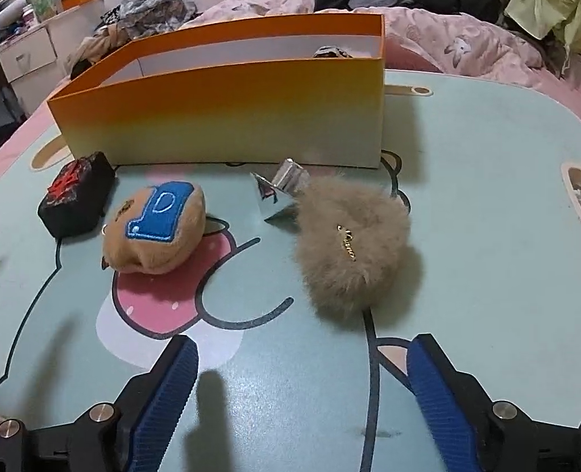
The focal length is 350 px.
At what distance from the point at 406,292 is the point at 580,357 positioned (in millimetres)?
83

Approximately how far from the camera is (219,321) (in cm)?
13.6

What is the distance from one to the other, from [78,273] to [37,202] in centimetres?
11.3

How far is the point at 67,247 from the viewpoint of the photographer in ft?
0.593

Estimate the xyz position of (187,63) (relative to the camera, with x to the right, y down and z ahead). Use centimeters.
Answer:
(-9.4, -15.7, 28.3)

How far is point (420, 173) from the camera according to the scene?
187 mm

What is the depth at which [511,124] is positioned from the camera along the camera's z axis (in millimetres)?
223

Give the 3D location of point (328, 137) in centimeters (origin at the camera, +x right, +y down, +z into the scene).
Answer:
(2.0, -5.3, 18.3)

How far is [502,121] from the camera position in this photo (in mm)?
226

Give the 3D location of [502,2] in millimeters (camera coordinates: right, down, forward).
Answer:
(666, -757, 779)

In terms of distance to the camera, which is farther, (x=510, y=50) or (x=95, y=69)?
(x=510, y=50)

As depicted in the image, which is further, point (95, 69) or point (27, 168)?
point (27, 168)

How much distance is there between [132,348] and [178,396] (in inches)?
1.96

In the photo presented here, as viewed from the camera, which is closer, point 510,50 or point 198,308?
point 198,308

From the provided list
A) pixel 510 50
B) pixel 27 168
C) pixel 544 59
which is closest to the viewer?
pixel 27 168

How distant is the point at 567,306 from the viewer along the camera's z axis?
116 mm

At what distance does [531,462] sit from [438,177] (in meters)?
0.162

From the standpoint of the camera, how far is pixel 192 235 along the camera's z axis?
0.146 m

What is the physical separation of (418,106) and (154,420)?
262 mm

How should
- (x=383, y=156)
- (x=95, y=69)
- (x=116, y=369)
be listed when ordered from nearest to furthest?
(x=116, y=369) → (x=383, y=156) → (x=95, y=69)

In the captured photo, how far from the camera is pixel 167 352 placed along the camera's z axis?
97 millimetres

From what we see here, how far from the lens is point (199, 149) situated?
20.6 cm

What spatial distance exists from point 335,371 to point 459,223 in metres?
0.096
